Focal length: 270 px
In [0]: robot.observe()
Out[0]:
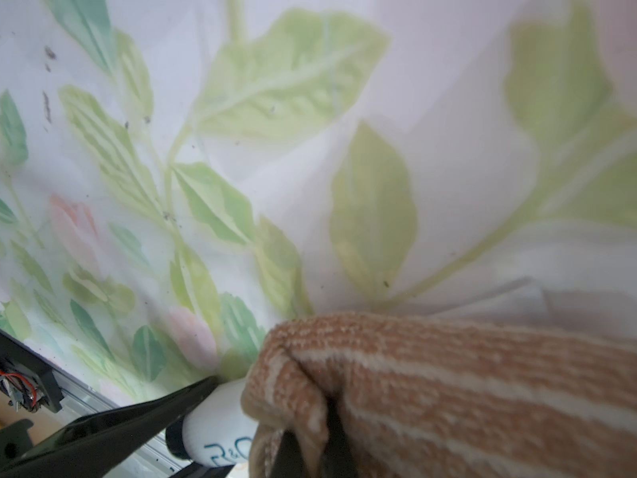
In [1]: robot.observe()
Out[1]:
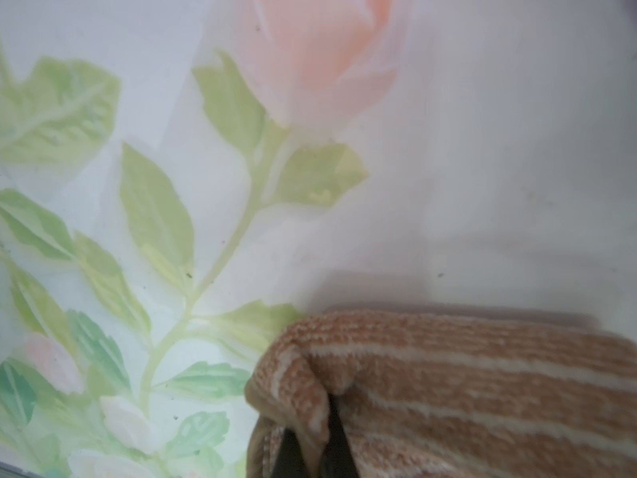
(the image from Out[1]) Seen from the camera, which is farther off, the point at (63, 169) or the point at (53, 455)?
point at (53, 455)
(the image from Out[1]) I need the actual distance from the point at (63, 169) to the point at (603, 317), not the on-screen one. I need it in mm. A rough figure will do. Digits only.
179
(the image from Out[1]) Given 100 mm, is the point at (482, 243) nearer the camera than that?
Yes.
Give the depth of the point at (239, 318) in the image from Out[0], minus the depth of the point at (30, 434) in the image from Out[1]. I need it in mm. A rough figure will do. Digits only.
-49
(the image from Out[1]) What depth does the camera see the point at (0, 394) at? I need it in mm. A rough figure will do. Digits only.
157
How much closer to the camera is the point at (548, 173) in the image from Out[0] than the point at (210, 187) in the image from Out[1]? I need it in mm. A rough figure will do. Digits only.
23
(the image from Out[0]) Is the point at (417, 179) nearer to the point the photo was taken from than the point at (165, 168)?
Yes.
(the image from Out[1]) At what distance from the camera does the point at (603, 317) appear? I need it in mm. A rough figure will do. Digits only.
80
